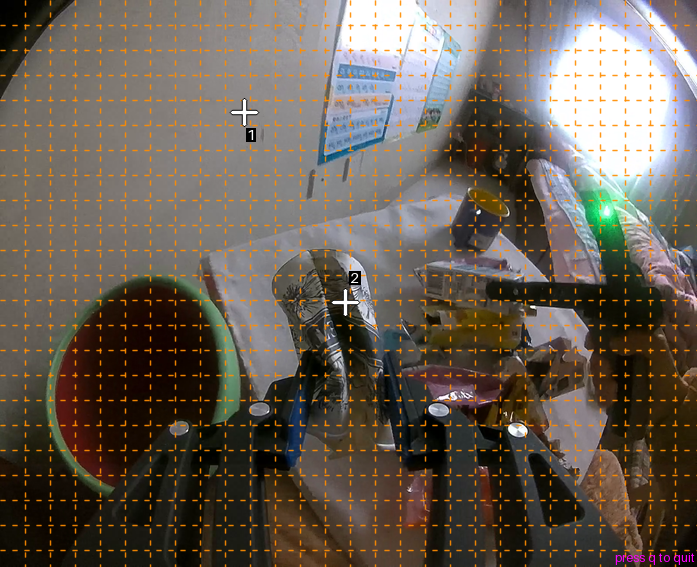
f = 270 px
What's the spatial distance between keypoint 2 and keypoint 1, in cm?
The straight-line distance between keypoint 2 and keypoint 1 is 43.9 cm.
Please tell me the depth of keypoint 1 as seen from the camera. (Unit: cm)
Keypoint 1 has a depth from the camera of 35.8 cm.
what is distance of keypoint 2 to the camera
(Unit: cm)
The camera's distance to keypoint 2 comes out to 10.9 cm.
